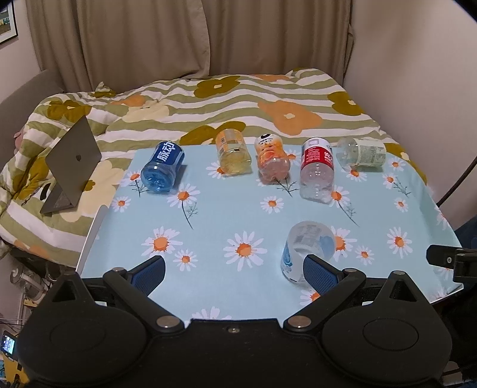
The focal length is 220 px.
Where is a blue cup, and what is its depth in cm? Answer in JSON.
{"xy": [162, 167], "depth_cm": 37.4}
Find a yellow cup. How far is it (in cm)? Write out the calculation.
Location: (232, 152)
Endpoints: (217, 154), (247, 149)
Size in pixels = √((247 − 217)² + (154 − 149)²) = 30 px
True size ≈ 5.7 cm
Depth = focal length × true size ÷ size in pixels = 220 × 5.7 ÷ 30 = 41.8 cm
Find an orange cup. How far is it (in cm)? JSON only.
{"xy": [271, 158], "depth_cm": 38.1}
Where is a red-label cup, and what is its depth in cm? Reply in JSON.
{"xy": [316, 170], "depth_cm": 36.4}
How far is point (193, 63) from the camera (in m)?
1.195
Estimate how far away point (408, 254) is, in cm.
30.8
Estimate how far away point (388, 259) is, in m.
0.307
